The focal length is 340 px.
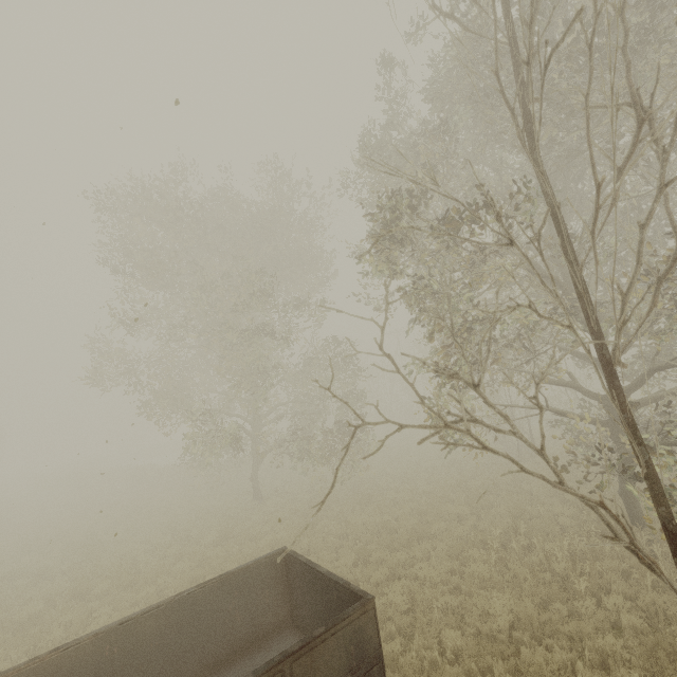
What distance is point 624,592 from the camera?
754 cm

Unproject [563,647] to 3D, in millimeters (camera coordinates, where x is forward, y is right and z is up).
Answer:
(6496, 4314, -5938)

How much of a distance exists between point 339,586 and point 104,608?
9019 mm

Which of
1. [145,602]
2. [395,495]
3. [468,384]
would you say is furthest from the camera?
[395,495]

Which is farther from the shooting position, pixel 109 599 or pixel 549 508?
pixel 549 508

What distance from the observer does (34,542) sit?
16625 mm

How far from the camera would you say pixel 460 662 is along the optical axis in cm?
627

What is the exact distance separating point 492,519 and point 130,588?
12640mm

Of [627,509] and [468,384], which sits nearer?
[468,384]

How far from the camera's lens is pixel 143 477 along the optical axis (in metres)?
26.6

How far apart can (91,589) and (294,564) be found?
31.5ft

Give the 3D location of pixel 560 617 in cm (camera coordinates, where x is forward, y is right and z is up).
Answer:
(678, 444, -558)

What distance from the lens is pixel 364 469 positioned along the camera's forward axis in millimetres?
16391

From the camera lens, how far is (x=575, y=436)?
44.9ft

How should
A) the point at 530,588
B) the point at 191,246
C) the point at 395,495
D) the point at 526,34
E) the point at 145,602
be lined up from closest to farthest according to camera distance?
the point at 526,34 → the point at 530,588 → the point at 145,602 → the point at 395,495 → the point at 191,246

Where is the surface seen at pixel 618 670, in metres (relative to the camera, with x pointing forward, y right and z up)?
(5.68, 4.70, -5.57)

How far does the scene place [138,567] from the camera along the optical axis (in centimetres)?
1263

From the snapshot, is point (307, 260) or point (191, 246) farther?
point (307, 260)

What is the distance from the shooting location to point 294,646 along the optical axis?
4.19 meters

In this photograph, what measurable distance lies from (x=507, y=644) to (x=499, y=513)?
637cm

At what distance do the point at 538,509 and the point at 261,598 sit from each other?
10408mm

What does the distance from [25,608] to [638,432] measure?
51.9 feet
